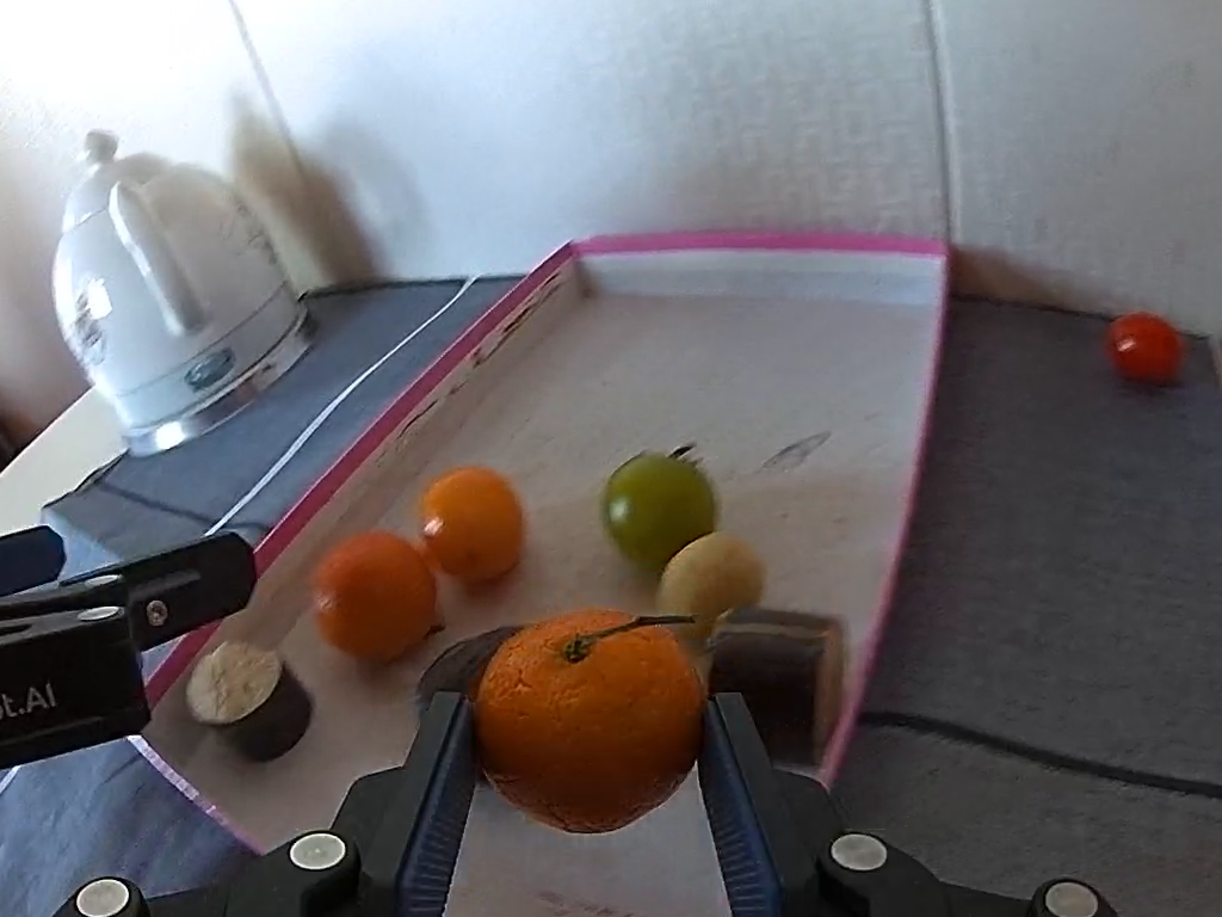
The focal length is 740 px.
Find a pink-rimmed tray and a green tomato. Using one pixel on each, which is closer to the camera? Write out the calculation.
Pink-rimmed tray: pixel (783, 352), depth ≈ 28.2 cm
Green tomato: pixel (658, 504), depth ≈ 19.9 cm
Comparison: 19.9 < 28.2
Answer: green tomato
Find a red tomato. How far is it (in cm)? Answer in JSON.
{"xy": [1148, 352], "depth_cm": 20.2}
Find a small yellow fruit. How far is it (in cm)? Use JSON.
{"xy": [717, 574], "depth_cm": 18.1}
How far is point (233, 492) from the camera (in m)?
0.325
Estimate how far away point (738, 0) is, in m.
0.238
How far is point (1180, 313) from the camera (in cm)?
22.3
